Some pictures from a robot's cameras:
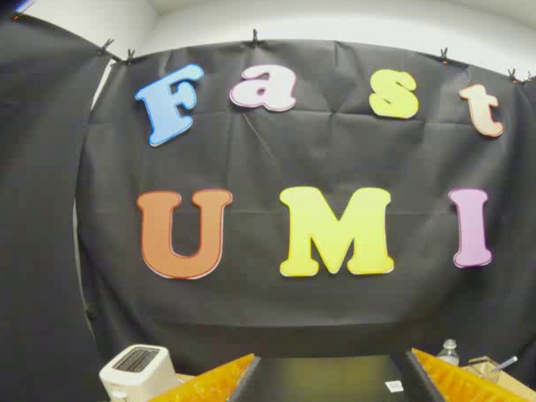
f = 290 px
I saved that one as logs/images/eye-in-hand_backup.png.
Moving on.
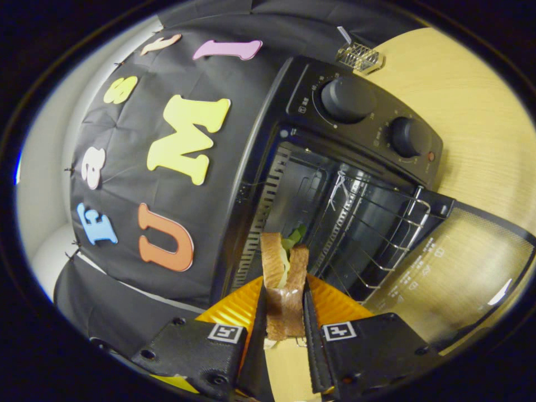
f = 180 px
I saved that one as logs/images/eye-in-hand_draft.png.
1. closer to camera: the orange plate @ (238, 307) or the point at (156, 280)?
the orange plate @ (238, 307)
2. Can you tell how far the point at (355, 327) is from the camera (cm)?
I'd say 5.6 cm.
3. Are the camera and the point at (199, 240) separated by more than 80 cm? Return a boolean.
false
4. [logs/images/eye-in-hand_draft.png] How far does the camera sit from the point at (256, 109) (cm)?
Roughly 51.5 cm from the viewpoint.
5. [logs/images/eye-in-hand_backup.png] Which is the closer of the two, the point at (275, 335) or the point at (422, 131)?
The closer one is the point at (275, 335).
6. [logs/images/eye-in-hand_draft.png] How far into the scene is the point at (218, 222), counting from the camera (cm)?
Depth: 60.6 cm.
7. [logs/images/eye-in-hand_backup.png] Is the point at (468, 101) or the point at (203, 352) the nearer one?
The point at (203, 352) is nearer the lens.
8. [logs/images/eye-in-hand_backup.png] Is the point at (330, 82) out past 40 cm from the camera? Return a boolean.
true
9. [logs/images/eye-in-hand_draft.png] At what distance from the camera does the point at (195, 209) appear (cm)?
Estimated at 60.2 cm.
